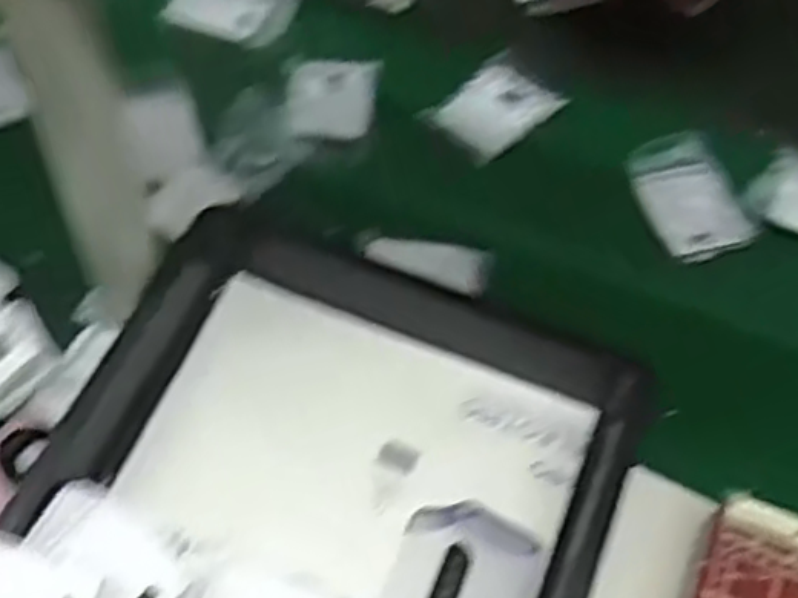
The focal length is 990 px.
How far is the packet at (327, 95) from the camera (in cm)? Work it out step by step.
Edge pixels: (284, 101), (374, 101)
Actual span: about 8.4 cm
Apparent span = 374 - 284 = 90 px
Distance = focal length * actual span / apparent span = 990 * 8.4 / 90 = 92.4 cm
